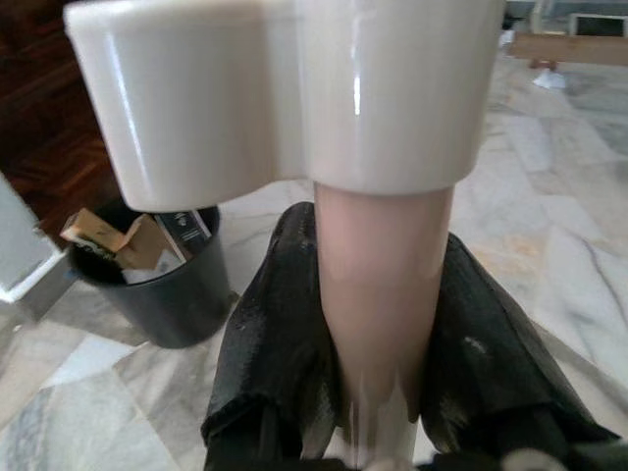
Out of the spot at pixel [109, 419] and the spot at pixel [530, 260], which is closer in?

The spot at pixel [109, 419] is nearer the lens.

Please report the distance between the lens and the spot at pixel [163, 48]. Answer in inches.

2.4 inches from the camera.

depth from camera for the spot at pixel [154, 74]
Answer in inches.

The depth is 2.4 inches.

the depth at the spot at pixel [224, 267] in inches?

Roughly 32.8 inches.

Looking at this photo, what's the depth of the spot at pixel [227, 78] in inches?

Looks like 2.5 inches.

